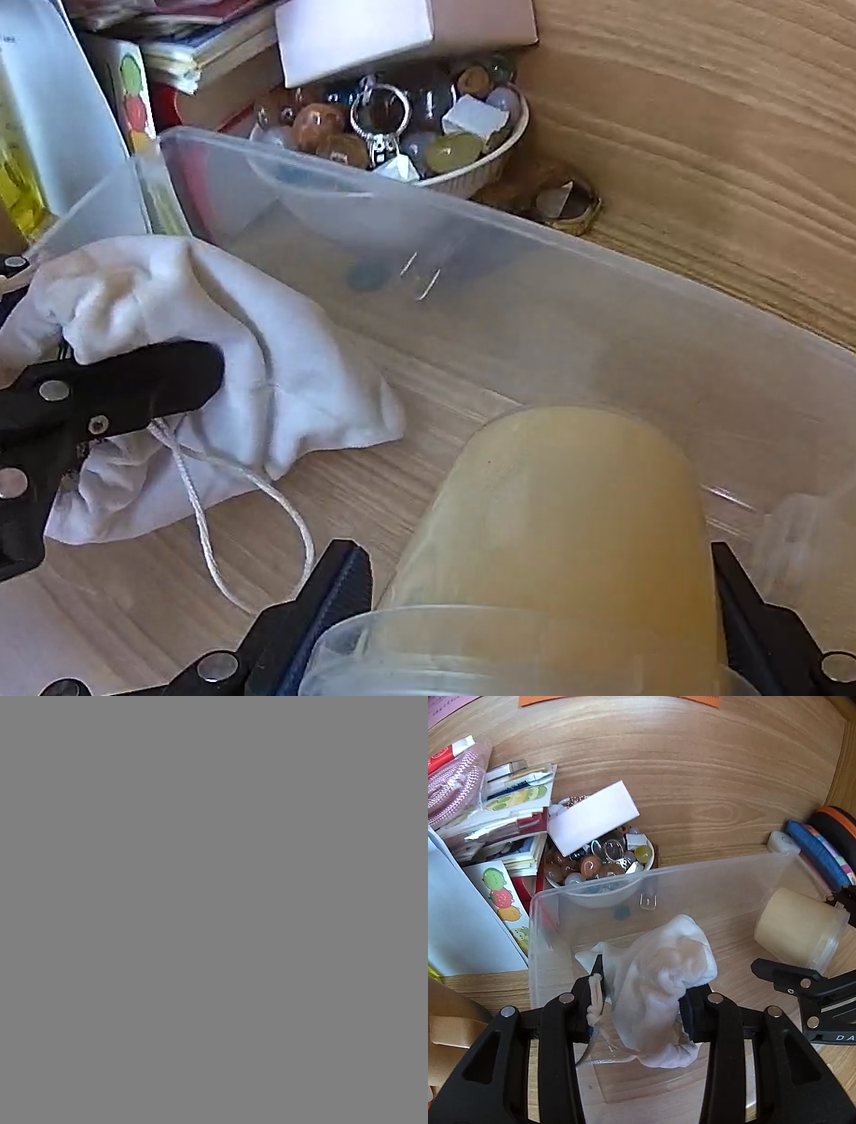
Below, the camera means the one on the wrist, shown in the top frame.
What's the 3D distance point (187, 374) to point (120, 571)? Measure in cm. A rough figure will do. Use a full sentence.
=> Measured in 3D, the distance from point (187, 374) to point (120, 571) is 9 cm.
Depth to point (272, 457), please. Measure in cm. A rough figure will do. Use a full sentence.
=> Point (272, 457) is at a depth of 15 cm.
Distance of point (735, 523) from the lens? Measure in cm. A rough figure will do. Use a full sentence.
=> The z-distance from the camera to point (735, 523) is 15 cm.
